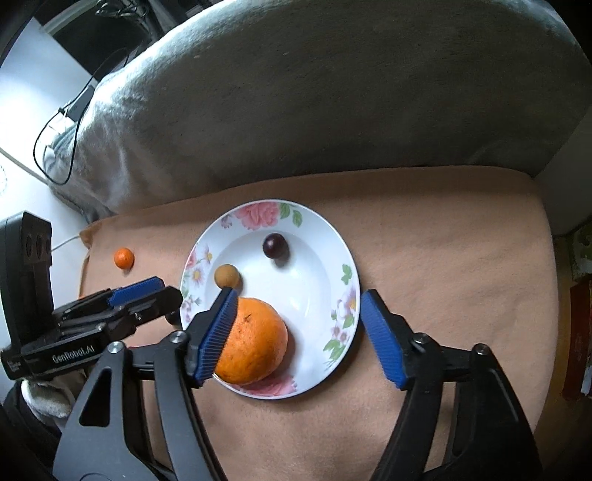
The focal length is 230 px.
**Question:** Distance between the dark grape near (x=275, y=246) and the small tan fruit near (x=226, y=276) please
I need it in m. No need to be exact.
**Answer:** 0.06 m

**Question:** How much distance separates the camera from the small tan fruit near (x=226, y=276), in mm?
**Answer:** 212 mm

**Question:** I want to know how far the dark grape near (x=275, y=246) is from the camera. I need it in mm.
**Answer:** 205 mm

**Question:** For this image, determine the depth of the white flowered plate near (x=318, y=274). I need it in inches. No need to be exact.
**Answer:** 8 in

